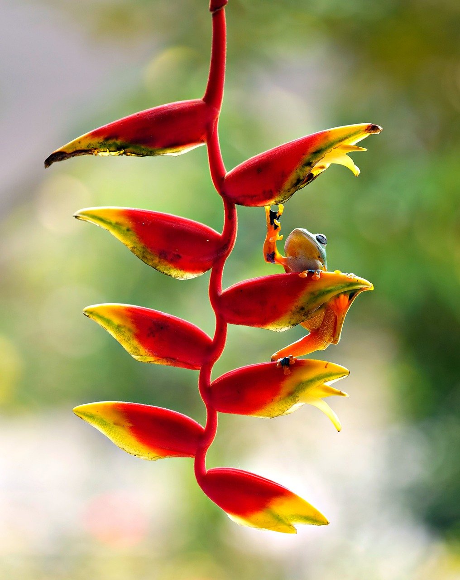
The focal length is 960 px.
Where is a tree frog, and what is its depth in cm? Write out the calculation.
Position in the image: (305, 263)
Opposite edges: (280, 204), (325, 348)
Apparent size = sqrt((325 - 280)^2 + (348 - 204)^2) = 151 px
Physical size ≈ 6.9 cm
Distance = focal length * physical size / apparent size = 960 * 6.9 / 151 = 43.9 cm
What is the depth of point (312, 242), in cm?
43.8
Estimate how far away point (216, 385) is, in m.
0.434
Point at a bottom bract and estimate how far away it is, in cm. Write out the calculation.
Position in the image: (258, 501)
Opposite edges: (201, 479), (325, 524)
Apparent size = sqrt((325 - 201)^2 + (524 - 479)^2) = 132 px
Physical size ≈ 5.9 cm
Distance = focal length * physical size / apparent size = 960 * 5.9 / 132 = 42.9 cm
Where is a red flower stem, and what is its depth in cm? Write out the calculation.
Position in the image: (226, 242)
Opposite edges: (201, 486), (222, 9)
Apparent size = sqrt((222 - 201)^2 + (486 - 9)^2) = 477 px
Physical size ≈ 21.1 cm
Distance = focal length * physical size / apparent size = 960 * 21.1 / 477 = 42.5 cm
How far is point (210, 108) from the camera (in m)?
0.416
